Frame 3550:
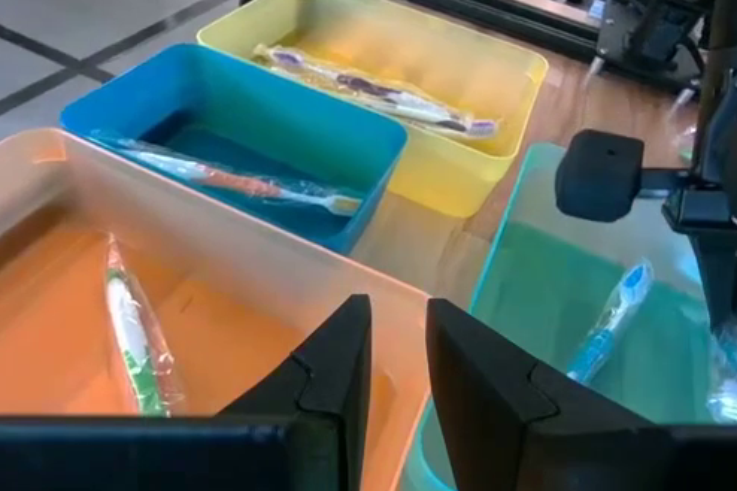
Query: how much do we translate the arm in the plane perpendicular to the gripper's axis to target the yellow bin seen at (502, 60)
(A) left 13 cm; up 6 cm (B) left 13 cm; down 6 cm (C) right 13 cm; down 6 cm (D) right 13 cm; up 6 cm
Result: D
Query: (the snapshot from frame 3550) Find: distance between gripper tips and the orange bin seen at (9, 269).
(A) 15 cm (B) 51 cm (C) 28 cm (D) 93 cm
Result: C
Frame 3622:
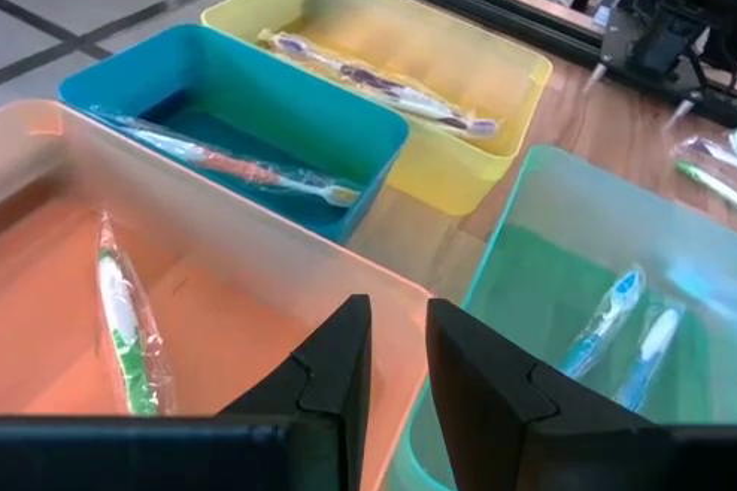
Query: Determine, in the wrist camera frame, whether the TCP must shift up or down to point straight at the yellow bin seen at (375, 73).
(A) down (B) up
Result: B
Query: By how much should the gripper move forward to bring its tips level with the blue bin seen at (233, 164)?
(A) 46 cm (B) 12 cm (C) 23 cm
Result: C
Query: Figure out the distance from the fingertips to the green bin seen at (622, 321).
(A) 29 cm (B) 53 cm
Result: A
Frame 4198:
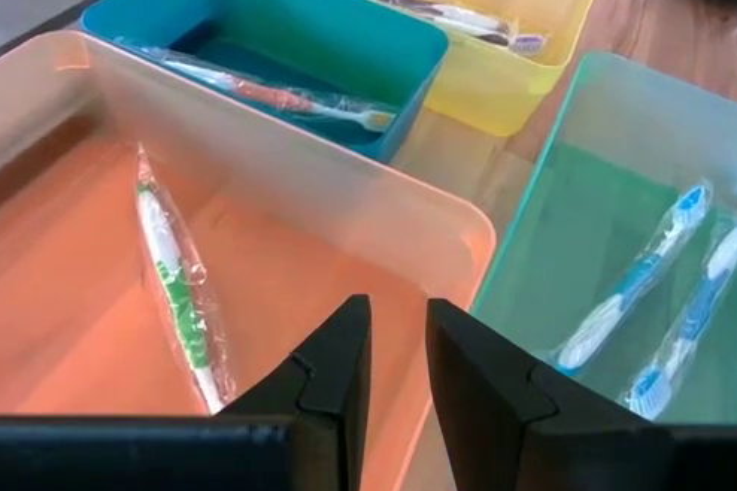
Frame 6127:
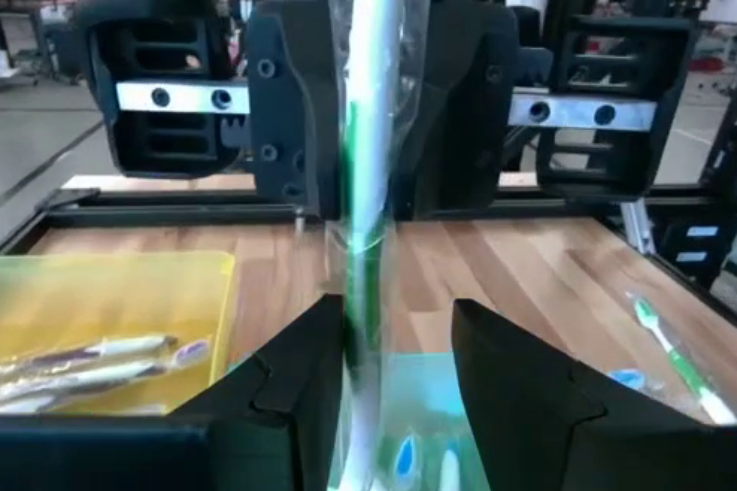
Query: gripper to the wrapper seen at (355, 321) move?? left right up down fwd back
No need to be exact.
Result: left 1 cm; up 1 cm; back 1 cm
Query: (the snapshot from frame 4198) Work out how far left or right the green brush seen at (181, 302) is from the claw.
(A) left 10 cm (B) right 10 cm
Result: A
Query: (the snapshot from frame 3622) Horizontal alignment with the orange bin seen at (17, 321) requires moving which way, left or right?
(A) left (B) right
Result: A
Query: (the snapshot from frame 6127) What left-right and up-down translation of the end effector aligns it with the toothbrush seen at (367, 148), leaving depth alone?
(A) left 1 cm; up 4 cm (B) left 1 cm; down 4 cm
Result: A
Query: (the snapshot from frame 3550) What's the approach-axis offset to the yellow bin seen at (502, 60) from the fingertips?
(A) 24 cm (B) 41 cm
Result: B
